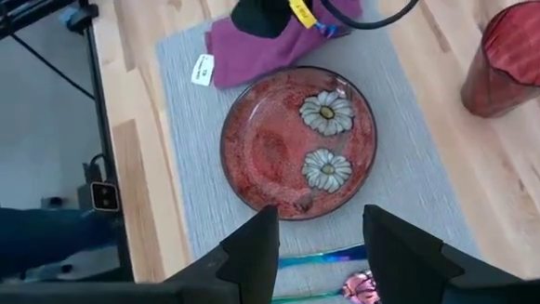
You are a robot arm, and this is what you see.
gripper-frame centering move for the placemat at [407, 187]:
right by 13.3 centimeters / down by 10.2 centimeters
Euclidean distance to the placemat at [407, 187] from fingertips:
30.7 centimeters
